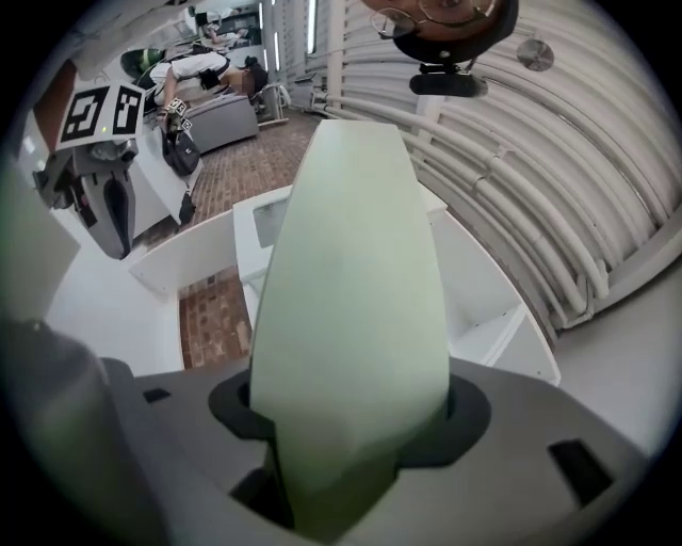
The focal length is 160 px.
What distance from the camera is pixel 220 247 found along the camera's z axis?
20.46 inches

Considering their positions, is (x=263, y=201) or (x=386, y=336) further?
(x=263, y=201)

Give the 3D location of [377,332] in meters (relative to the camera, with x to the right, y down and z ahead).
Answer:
(0.011, 0.020, 0.051)

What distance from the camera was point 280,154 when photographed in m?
1.358

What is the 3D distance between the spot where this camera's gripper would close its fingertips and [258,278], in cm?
28.6

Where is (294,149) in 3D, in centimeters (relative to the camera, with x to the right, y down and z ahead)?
(-51.7, -127.6, 141.3)

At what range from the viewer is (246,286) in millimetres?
320

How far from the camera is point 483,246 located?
2.876 feet

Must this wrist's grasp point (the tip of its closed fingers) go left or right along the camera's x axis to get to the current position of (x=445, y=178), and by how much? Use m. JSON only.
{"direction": "right", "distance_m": 0.785}

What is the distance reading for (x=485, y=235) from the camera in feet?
2.979

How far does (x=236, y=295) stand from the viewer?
0.628 meters

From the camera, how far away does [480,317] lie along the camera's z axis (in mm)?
480

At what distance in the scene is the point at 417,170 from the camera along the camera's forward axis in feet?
3.964

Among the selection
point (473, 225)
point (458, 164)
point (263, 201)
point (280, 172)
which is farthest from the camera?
point (280, 172)

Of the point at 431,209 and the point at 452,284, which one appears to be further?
the point at 452,284

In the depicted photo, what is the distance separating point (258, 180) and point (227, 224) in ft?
2.903

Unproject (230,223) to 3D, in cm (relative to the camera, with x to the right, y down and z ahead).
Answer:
(-38.5, -16.5, 47.1)

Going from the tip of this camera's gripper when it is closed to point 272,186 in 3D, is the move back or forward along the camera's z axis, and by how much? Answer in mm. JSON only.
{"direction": "forward", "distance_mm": 940}

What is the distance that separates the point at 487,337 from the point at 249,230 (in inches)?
27.58

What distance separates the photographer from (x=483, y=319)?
0.468 meters

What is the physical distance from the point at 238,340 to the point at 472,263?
0.904m

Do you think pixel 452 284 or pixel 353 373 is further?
pixel 452 284

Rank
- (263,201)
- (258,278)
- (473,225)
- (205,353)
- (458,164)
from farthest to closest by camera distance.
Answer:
(473,225) > (458,164) > (205,353) > (263,201) > (258,278)

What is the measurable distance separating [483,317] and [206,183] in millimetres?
2106

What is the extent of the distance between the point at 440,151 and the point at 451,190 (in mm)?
296

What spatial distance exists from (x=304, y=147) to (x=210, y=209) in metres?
1.153

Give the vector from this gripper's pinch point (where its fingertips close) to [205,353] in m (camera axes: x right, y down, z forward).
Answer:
(-0.561, 0.281, 0.390)
